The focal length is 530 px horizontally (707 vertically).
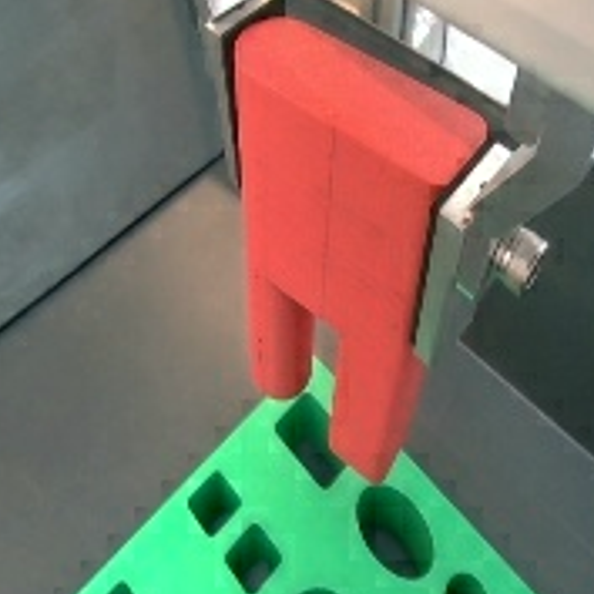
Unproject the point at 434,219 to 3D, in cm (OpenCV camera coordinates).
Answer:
(2.9, -1.2, 11.2)

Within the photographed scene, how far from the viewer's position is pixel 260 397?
437mm

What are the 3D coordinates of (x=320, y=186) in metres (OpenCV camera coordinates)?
(0.006, -0.020, 0.126)

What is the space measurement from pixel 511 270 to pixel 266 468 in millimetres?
265

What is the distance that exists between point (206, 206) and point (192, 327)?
0.403ft

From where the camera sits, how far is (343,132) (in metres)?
0.115

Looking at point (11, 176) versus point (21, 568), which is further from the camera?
point (11, 176)

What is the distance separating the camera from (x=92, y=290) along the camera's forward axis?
49.9 cm

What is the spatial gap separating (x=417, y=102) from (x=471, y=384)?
0.357m

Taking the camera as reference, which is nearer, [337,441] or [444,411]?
[337,441]

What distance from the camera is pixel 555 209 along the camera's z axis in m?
0.350

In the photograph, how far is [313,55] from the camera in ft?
0.411

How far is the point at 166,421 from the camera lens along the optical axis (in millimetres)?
425

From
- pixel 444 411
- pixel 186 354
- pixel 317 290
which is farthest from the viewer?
pixel 186 354

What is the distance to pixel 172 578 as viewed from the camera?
312mm

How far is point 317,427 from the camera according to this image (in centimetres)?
39.6

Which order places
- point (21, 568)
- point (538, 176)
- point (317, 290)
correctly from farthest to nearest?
point (21, 568) → point (317, 290) → point (538, 176)

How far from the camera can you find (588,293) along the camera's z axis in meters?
0.355

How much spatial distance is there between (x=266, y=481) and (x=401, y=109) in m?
0.263

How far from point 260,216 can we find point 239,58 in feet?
0.106

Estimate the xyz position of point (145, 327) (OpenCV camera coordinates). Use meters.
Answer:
(-0.136, 0.021, 0.475)

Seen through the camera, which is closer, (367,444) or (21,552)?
(367,444)

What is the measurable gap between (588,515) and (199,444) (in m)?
0.302
